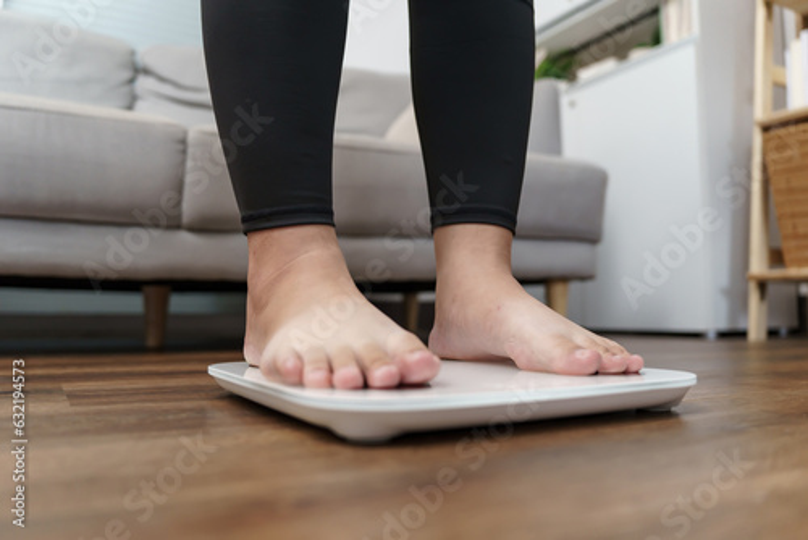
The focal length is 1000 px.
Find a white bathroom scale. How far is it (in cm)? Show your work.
Location: (456, 400)
Edges: (223, 385), (694, 380)
Apparent size = √((694 - 223)² + (385 - 380)²) = 471 px
True size ≈ 35.0 cm
Distance = focal length · true size / apparent size = 1000 · 35.0 / 471 = 74.3 cm
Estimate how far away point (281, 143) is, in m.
0.90
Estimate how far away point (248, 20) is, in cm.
88.6
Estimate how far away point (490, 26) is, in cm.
101.5
